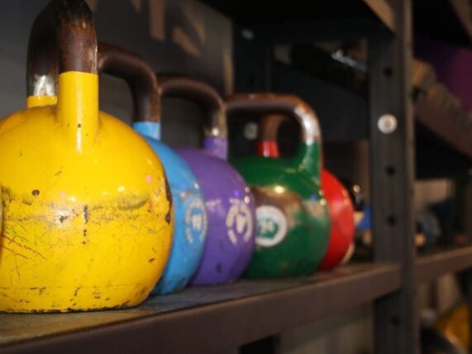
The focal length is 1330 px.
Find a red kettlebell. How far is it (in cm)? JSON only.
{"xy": [329, 190], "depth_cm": 196.1}
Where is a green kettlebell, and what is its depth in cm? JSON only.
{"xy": [285, 193], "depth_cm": 181.7}
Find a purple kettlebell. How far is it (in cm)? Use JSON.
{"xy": [216, 187], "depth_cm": 166.8}
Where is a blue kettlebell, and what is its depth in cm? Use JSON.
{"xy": [169, 161], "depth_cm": 157.7}
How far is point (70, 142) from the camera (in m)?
1.357
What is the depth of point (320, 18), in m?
2.274
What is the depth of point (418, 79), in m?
2.342
